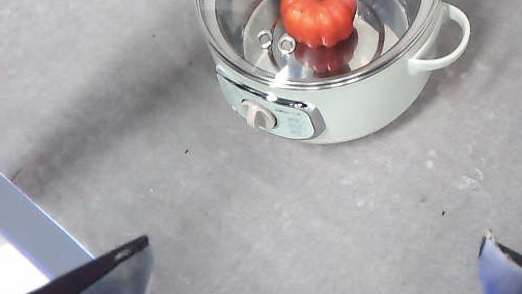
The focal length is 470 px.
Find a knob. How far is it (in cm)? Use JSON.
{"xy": [259, 117], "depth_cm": 45.8}
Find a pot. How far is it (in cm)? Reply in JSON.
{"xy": [312, 95], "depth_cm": 41.7}
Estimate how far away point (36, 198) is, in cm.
54.8
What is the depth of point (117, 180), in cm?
54.6
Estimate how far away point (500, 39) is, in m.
0.56
